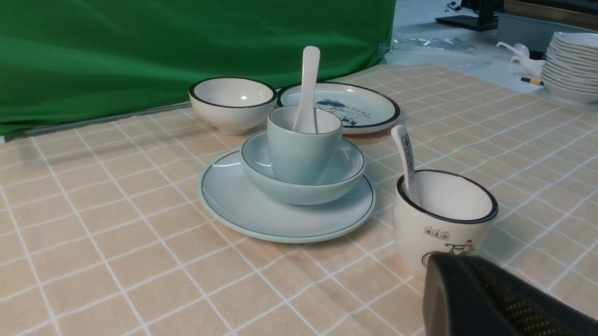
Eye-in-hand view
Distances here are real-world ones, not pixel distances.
Distance between the point at <97, 213> and the point at <541, 220> please
Roughly is fine. 45 cm.
Give the depth of the point at <525, 197> relative to the camera. Roughly is fine. 49 cm.
Which one is farther, camera-wise: the point at <5, 319> or the point at <358, 241>? The point at <358, 241>.
